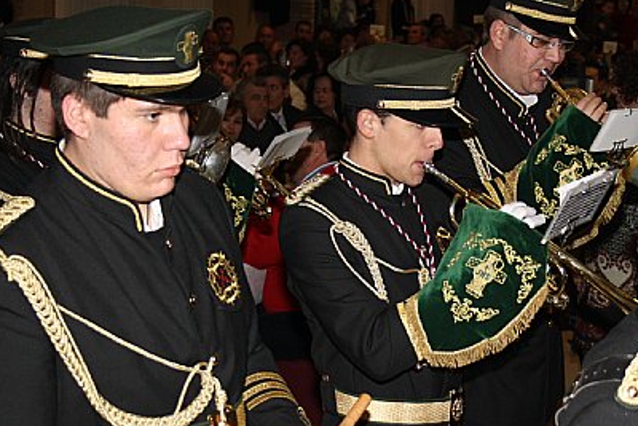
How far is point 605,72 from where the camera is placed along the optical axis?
9.36 metres

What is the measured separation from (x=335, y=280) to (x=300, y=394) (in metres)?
1.99

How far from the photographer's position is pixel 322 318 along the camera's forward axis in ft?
11.6

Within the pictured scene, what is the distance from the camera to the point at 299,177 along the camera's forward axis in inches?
225

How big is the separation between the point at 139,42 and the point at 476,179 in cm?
199

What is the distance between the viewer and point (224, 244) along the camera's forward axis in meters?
2.83

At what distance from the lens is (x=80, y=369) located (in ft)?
8.11

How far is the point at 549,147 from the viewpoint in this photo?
4214mm

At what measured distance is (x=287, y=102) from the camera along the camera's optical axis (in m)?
8.55

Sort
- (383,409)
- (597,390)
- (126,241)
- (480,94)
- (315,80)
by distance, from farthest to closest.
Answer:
(315,80), (480,94), (383,409), (126,241), (597,390)

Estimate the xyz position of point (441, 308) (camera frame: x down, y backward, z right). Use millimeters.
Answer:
(228, -3271, 290)

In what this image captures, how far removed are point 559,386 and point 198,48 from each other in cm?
217

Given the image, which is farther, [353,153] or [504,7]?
[504,7]

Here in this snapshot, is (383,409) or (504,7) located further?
(504,7)

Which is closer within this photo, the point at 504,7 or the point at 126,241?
the point at 126,241

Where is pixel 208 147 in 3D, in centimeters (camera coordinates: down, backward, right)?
(-20, -425, -34)

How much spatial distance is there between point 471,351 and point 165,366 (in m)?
1.01

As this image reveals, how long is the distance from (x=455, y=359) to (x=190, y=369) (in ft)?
3.10

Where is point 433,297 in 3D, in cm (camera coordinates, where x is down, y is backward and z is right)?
(20, -328, 27)

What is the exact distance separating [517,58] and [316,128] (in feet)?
4.25

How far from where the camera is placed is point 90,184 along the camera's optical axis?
8.49 ft

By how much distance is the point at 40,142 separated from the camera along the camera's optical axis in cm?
349

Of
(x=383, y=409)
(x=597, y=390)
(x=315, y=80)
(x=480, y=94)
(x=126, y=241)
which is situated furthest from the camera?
(x=315, y=80)
